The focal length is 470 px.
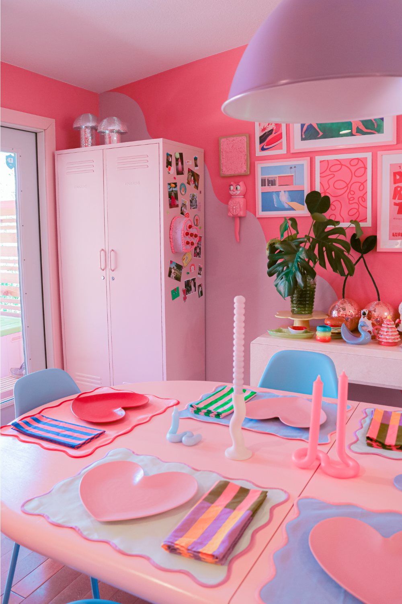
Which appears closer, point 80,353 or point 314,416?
point 314,416

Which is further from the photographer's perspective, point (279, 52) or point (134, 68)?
point (134, 68)

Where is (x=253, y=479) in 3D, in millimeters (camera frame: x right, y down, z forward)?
(132, 445, 1173)

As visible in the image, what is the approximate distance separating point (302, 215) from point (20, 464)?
2.37 meters

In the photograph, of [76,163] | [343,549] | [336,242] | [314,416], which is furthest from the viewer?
[76,163]

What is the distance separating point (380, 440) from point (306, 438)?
0.68 feet

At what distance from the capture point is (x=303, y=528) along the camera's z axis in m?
0.97

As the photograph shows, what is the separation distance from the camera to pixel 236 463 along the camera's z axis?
49.7 inches

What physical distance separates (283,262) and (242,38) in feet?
4.90

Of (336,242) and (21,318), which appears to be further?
(21,318)

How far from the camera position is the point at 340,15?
872 millimetres

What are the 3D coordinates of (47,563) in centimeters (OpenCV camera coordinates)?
(-62, 105, 189)

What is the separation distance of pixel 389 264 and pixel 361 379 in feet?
2.50

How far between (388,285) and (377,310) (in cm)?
23

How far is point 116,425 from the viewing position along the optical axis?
152cm

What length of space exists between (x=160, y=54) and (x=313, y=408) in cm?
279

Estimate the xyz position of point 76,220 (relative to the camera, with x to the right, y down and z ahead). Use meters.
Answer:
(-0.87, -0.57, 3.29)

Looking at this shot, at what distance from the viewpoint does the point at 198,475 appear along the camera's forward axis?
119 centimetres

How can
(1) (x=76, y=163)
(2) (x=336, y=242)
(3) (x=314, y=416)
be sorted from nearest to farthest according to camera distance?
(3) (x=314, y=416) < (2) (x=336, y=242) < (1) (x=76, y=163)

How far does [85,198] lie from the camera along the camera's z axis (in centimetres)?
323

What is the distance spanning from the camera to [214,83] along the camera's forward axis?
3225 mm

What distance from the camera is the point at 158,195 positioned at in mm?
2947

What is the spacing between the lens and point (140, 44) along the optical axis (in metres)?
2.96
